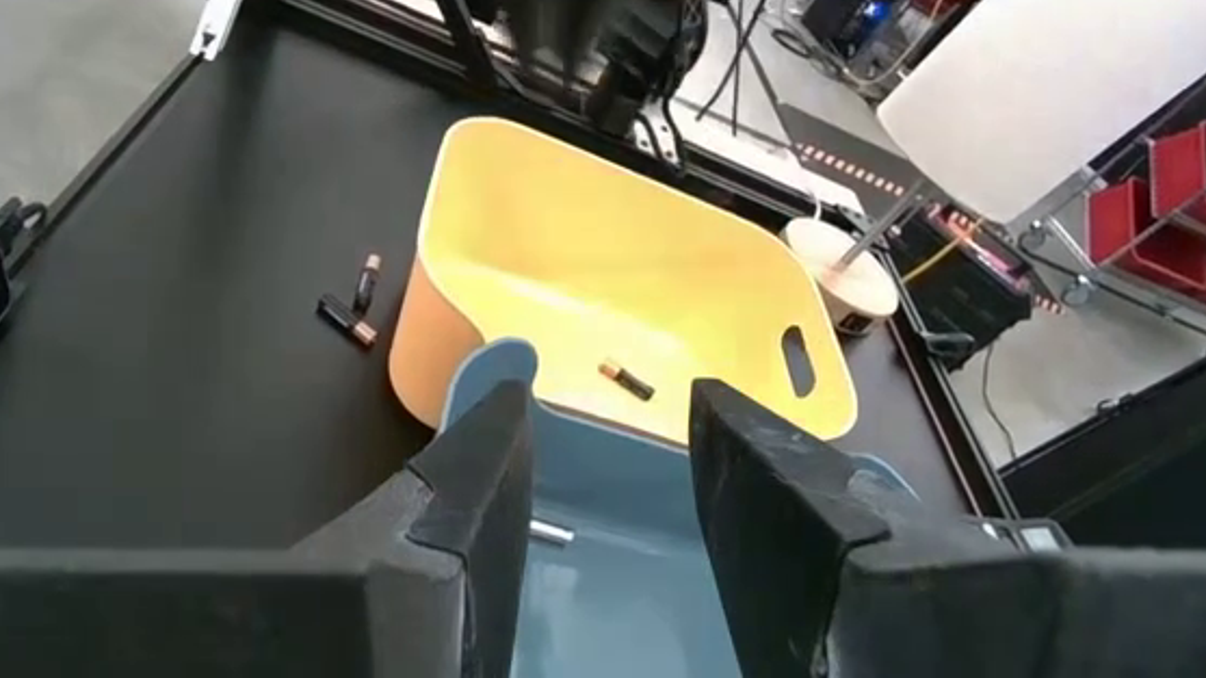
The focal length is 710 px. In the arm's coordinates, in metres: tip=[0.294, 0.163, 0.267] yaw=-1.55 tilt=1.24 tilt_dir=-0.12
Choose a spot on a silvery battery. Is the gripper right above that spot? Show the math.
Silvery battery: pixel (551, 533)
Where the gripper would land: below the image
Offset right in the image: about 0.103 m
Offset up in the image: about 0.141 m
Image right, in the arm's axes = (cos(yaw), sin(yaw)) = (cos(-1.55), sin(-1.55)) = (0.021, -1.000)
Image up, in the arm's axes = (-sin(yaw), cos(yaw)) = (1.000, 0.021)
Move = offset right * image right + offset up * image up = 0.103 * (0.021, -1.000) + 0.141 * (1.000, 0.021) = (0.143, -0.100) m
Goal = tip + move = (0.294, 0.163) + (0.143, -0.100) = (0.437, 0.063) m
Length of the move = sqrt(0.143^2 + (-0.100)^2) = 0.174 m
Lined up (within 0.02 m)? 0.174 >= 0.02, so no
